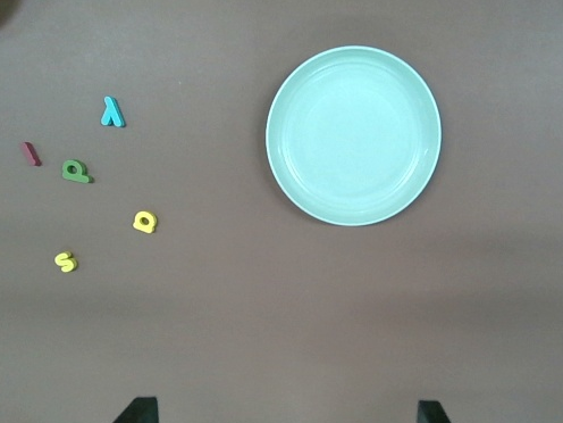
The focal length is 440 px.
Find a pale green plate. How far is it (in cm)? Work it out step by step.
Position in the image: (353, 135)
Endpoints: (290, 199), (417, 72)
Size in the image = √((417 − 290)² + (199 − 72)²) = 180 px
Physical size ≈ 20.0 cm
Depth = focal length × physical size / size in the image = 440 × 20.0 / 180 = 48.9 cm
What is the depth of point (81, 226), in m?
0.553
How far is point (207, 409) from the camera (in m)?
0.627
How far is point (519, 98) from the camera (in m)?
0.510
